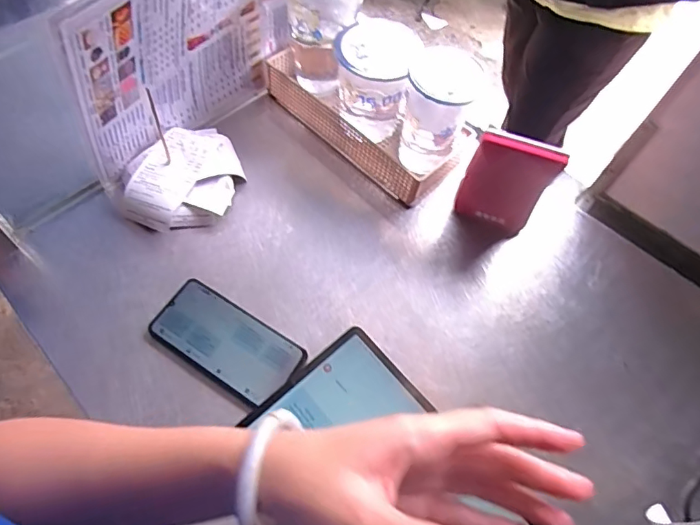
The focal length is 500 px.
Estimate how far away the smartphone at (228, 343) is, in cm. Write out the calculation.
Edges: (168, 301), (284, 383)
Real size across the line of sight: about 15.5 cm
Size in the image = sqrt((284 - 168)^2 + (383 - 301)^2) = 142 px
Distance from the camera = focal length * real size / size in the image = 500 * 15.5 / 142 = 54.6 cm
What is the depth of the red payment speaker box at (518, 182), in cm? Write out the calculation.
Edges: (545, 143), (505, 235)
Real size across the line of sight: about 12.1 cm
Size in the image = sqrt((545 - 505)^2 + (235 - 143)^2) = 100 px
Distance from the camera = focal length * real size / size in the image = 500 * 12.1 / 100 = 60.5 cm
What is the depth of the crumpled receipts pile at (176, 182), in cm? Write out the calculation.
Edges: (123, 179), (246, 179)
Real size across the line of sight: about 16.3 cm
Size in the image = 246 - 123 = 123 px
Distance from the camera = focal length * real size / size in the image = 500 * 16.3 / 123 = 66.3 cm
